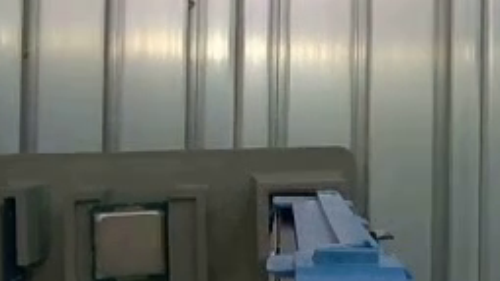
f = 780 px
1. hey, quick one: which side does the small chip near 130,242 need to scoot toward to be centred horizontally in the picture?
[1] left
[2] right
[2] right
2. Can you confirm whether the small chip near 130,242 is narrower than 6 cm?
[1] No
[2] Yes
[2] Yes
